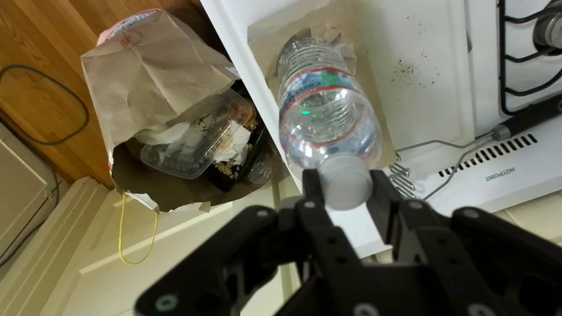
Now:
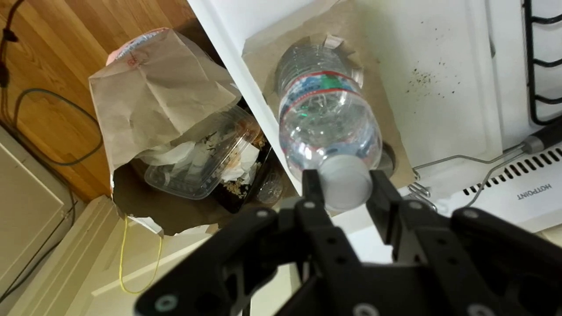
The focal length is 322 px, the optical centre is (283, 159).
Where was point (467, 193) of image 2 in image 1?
[442, 175]
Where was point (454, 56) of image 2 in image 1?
[435, 49]
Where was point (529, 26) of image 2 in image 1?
[503, 24]
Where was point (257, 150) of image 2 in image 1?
[249, 132]
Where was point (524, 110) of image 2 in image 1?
[495, 101]
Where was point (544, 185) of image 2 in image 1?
[509, 169]
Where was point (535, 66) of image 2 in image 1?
[506, 61]
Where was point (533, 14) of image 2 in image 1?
[506, 13]
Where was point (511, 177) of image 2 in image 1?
[481, 161]
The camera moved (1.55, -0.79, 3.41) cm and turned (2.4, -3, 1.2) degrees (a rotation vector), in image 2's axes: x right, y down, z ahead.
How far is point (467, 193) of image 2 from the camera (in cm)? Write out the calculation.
In image 1: (442, 175)
Lens distortion: small
With the camera's turn undone = (442, 175) rotated by (-2.4, 3, -1.2) degrees = (464, 186)
Disparity in y = 186 - 193 = -7 px, too small to triangulate
Estimated depth ~ 48.9 cm
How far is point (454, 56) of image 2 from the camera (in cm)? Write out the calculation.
In image 1: (435, 49)
Lens distortion: small
With the camera's turn undone = (435, 49) rotated by (-2.4, 3, -1.2) degrees = (452, 58)
Disparity in x = 452 - 454 = -2 px, too small to triangulate
Estimated depth ~ 37.8 cm
